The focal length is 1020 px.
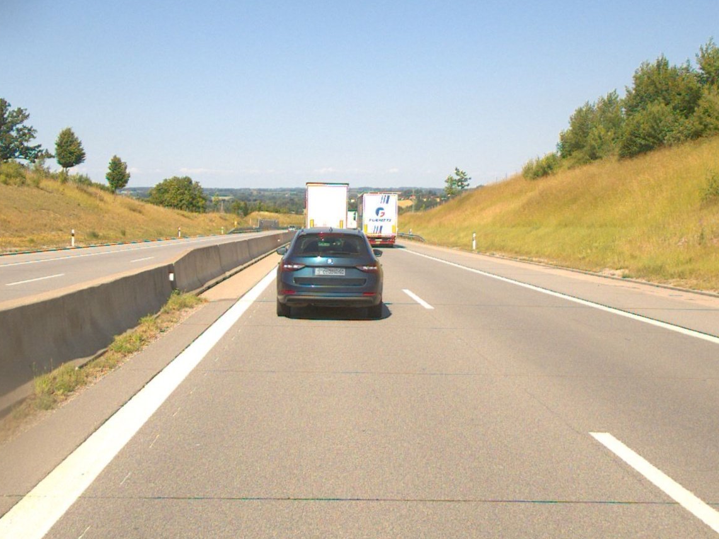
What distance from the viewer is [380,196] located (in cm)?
7468

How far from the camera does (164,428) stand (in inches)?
305

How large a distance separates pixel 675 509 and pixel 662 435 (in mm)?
2047

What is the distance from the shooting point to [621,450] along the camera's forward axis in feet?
23.3

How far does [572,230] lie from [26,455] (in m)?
48.8

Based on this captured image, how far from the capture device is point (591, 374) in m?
10.9

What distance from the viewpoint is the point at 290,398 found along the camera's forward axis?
353 inches

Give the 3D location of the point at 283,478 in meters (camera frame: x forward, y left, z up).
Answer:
(6.15, 0.46, -1.20)

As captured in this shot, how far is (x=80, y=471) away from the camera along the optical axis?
6.32 m

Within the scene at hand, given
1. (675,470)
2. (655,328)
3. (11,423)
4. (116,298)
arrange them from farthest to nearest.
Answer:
(655,328)
(116,298)
(11,423)
(675,470)

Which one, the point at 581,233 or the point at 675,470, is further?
the point at 581,233

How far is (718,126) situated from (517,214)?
20.2m

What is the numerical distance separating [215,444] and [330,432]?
0.93m

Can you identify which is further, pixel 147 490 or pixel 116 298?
pixel 116 298

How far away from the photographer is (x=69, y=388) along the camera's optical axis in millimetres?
9086

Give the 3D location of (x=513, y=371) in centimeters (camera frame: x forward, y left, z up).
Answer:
(1102, -165, -105)

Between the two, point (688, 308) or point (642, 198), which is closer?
point (688, 308)

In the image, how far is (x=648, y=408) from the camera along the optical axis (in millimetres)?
8897

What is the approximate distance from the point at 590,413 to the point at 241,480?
363 cm

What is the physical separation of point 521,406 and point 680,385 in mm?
2267

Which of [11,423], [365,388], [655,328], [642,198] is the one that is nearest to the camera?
[11,423]

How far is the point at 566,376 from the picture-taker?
35.1 ft

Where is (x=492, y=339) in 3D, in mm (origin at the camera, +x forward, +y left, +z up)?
(14083, -1831, -916)
